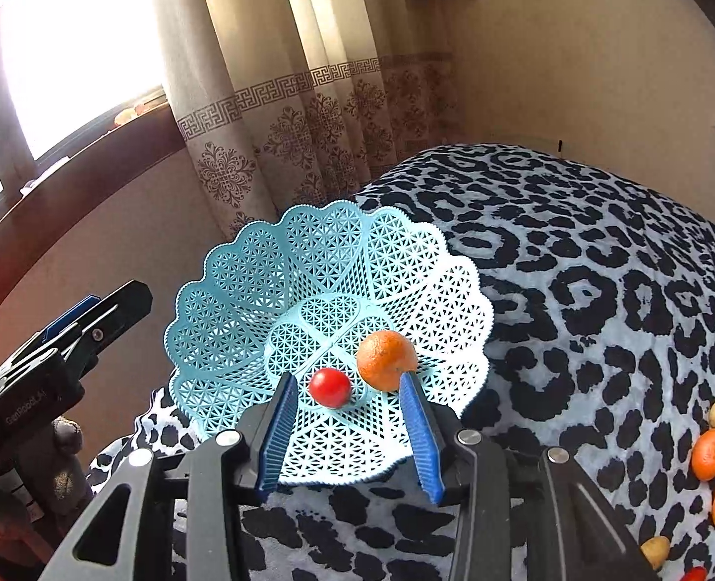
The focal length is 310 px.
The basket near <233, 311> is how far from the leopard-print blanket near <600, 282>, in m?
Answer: Close to 0.327 metres.
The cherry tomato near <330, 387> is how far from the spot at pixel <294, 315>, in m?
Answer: Close to 0.086 metres.
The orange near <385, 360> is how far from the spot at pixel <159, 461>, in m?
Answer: Close to 0.143 metres.
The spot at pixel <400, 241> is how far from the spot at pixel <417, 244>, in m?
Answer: Close to 0.015 metres.
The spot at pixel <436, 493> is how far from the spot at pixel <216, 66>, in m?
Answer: Close to 0.611 metres.
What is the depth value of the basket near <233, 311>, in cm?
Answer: Its depth is about 23.2 centimetres.
